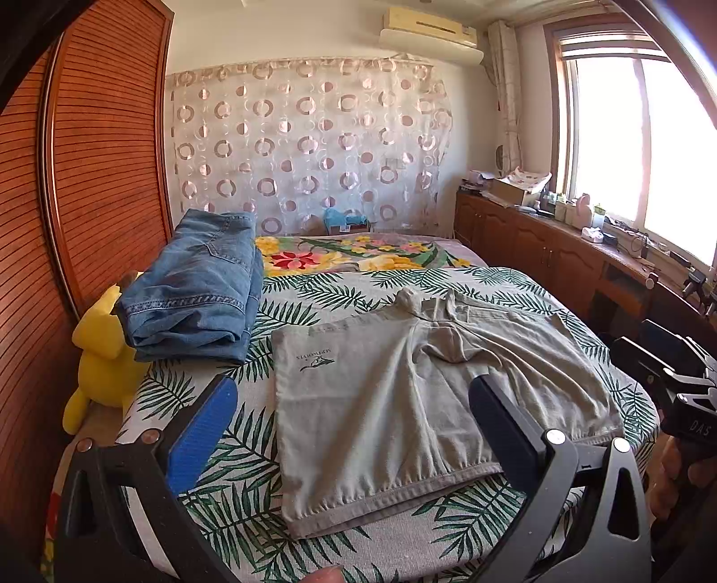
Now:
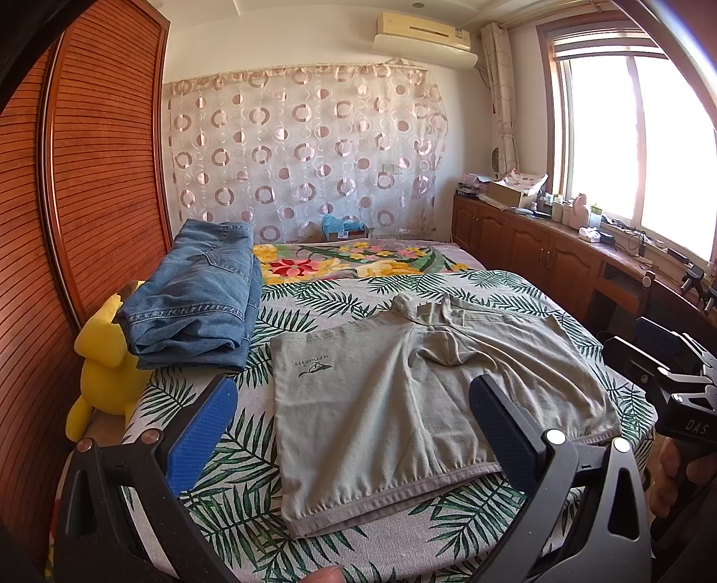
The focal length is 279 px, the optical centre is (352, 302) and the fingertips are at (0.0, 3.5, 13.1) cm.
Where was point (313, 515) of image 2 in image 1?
[315, 516]
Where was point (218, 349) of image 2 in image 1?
[217, 341]
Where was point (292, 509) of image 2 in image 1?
[293, 508]
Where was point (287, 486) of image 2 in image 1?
[288, 484]
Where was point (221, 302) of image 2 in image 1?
[222, 294]
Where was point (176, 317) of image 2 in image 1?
[175, 308]
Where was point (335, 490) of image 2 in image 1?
[337, 489]
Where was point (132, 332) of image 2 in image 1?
[130, 324]
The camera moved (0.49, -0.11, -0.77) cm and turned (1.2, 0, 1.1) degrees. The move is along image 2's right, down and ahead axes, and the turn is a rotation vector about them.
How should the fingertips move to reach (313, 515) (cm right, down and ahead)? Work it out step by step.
In image 1: (315, 516)
Lens distortion: too large to triangulate
Depth ≈ 15.2 cm
Right of the camera ≈ -2.7 cm
Down from the camera ≈ 14.9 cm
Offset = (right, down, depth) - fingertips = (-2.7, 14.9, 15.2) - (0.0, 3.5, 13.1) = (-2.7, 11.4, 2.1) cm
Between the fingers? no
